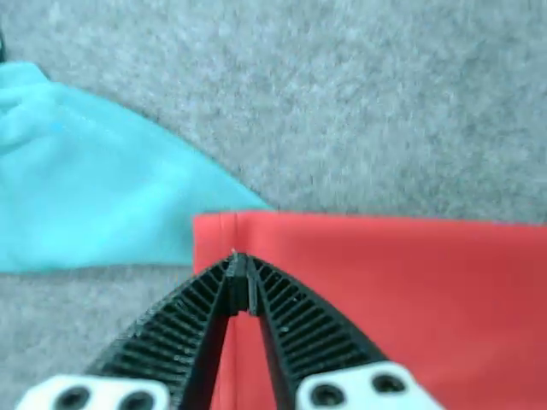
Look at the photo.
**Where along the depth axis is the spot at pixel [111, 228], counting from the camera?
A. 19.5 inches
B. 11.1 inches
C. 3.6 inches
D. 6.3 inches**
D

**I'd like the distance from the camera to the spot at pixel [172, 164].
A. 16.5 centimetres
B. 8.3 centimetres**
A

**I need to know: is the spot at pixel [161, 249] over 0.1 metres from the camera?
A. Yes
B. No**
A

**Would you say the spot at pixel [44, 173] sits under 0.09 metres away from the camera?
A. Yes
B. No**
B

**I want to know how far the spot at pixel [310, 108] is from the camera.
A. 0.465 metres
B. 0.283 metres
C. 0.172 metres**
C

